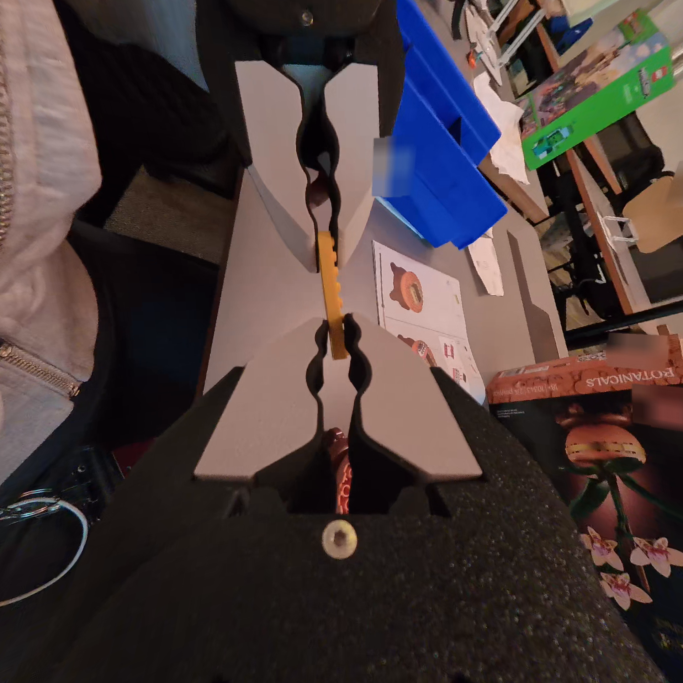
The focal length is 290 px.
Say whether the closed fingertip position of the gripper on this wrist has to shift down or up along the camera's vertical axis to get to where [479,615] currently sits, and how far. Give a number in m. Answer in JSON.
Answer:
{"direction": "down", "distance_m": 0.050}

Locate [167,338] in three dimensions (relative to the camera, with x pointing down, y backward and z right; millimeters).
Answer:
(-3, -289, -176)

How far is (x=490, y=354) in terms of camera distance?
444 mm

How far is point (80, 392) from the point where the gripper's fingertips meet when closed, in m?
0.202

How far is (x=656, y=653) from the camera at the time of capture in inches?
9.40

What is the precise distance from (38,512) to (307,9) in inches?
11.90

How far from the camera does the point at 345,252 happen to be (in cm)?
14.8

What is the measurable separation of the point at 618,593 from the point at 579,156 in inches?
102.13

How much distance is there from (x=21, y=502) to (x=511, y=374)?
0.498m

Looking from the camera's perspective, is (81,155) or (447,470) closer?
(447,470)

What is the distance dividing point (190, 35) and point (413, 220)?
28.5 centimetres

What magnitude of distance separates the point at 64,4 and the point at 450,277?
1.491 feet

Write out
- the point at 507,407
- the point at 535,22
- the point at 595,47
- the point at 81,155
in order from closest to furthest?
the point at 81,155 → the point at 507,407 → the point at 595,47 → the point at 535,22

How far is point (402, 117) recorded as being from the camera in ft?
0.956

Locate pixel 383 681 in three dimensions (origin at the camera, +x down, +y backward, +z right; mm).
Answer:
(43, -36, 5)

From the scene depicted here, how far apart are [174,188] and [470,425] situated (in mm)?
1170

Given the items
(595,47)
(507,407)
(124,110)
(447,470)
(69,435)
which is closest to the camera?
(447,470)

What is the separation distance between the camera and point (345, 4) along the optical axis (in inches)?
4.88

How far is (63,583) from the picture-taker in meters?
0.185

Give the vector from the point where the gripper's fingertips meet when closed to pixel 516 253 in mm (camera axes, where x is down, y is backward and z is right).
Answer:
(-186, -497, 392)

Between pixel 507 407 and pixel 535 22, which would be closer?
pixel 507 407

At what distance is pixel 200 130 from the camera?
267 mm

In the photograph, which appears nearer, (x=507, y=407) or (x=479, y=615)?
(x=479, y=615)

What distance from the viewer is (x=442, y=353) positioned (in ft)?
1.198

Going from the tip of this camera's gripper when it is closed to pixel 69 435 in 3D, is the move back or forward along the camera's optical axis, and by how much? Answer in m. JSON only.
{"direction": "forward", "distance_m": 0.059}

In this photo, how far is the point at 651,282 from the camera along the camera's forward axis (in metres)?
2.138

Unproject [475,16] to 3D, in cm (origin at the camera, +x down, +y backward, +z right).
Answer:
(-99.3, -87.5, 40.9)
